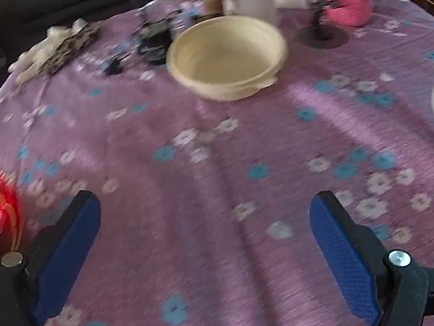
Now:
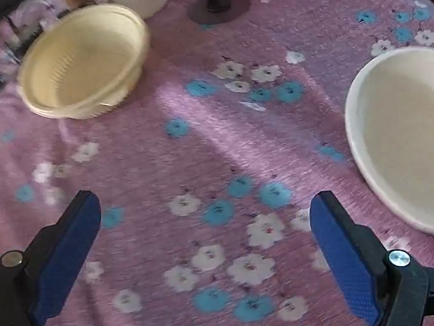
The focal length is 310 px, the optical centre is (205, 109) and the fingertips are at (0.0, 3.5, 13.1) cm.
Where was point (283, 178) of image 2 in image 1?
[389, 149]
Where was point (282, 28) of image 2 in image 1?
[375, 57]
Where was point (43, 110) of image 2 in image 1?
[201, 85]
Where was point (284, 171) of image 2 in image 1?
[390, 144]
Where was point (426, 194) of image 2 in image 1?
out of view
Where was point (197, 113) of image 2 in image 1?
[323, 105]
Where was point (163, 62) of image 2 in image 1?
[290, 67]
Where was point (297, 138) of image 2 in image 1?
[395, 124]
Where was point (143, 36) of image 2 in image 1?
[282, 42]
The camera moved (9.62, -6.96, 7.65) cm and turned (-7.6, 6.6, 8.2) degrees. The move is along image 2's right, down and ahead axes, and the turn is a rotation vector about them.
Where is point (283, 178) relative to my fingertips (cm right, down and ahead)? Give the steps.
In image 1: (389, 149)
Lens distortion: large, but it mostly cancels out here
With the camera's turn undone = (389, 149) rotated by (7.6, -6.6, -8.2) degrees = (344, 84)
Parallax in y = 84 − 178 = -94 px
Pixels from centre = 84 − 109 = -25 px
Depth = (focal length × move down − pixels from centre × move ahead) / parallax = (310 × (-6.96) − (-25) × 7.65) / (-94) = (-2157.6 − (-191.25)) / (-94) = -1966.35 / (-94) = 20.9 cm
Right of the camera ≈ 5.4 cm
Down from the camera ≈ 4.9 cm
Offset = (right, down, depth) − fingertips = (5.4, 4.9, 20.9) − (0.0, 3.5, 13.1) = (5.4, 1.4, 7.8) cm
Between the fingers? no
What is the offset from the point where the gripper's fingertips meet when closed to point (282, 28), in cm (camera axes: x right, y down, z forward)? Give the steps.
In image 1: (375, 57)
Lens distortion: too large to triangulate
Estimated depth ≈ 32.7 cm
Right of the camera ≈ 8.4 cm
Down from the camera ≈ -8.9 cm
Offset = (right, down, depth) − fingertips = (8.4, -8.9, 32.7) − (0.0, 3.5, 13.1) = (8.4, -12.4, 19.6) cm
Between the fingers? no
